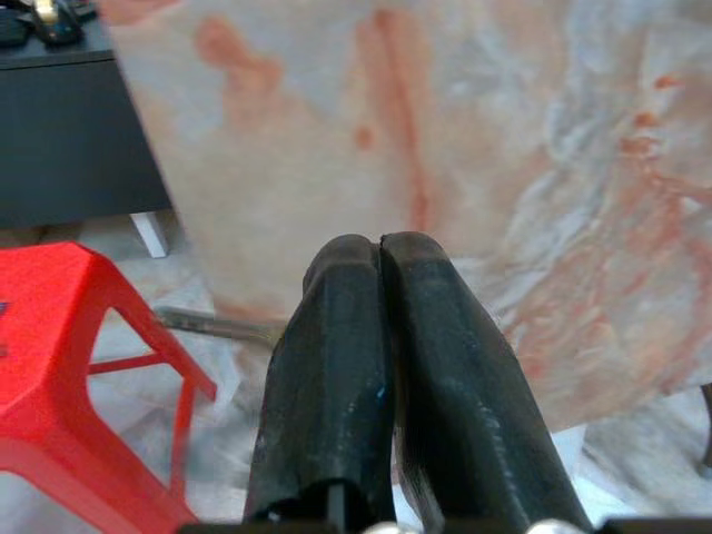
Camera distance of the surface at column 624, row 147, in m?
0.284 m.

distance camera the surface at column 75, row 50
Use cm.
81.4 cm.

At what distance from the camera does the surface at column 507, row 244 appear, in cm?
30.9 cm.

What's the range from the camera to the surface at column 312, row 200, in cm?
24.2 cm.

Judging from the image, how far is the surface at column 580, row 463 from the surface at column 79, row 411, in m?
0.800 m.

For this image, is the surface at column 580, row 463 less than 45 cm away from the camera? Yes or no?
No.

